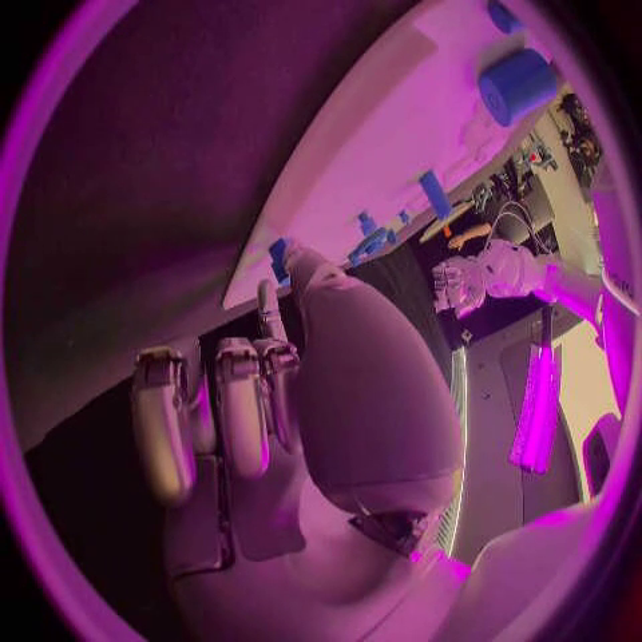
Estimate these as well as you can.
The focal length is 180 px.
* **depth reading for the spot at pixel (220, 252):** 10.9 cm
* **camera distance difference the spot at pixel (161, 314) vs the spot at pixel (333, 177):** 3.6 cm
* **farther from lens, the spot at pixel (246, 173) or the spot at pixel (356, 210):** The spot at pixel (356, 210)
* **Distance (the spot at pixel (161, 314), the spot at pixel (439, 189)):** 25.3 cm
